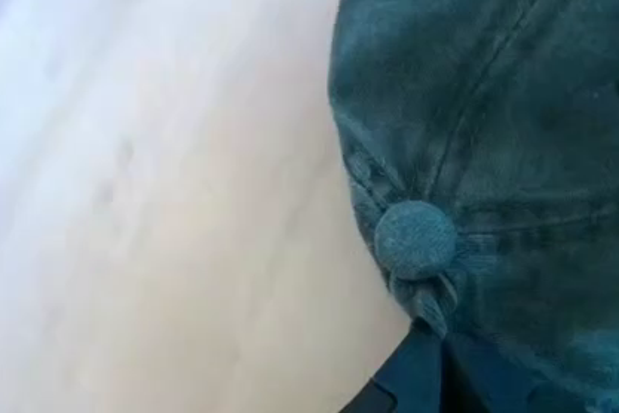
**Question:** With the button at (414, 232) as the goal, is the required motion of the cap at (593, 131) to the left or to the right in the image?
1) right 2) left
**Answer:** 2)

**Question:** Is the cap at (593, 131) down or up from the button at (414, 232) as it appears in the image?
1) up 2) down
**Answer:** 1)

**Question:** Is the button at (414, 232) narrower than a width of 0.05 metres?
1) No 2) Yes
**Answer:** 2)

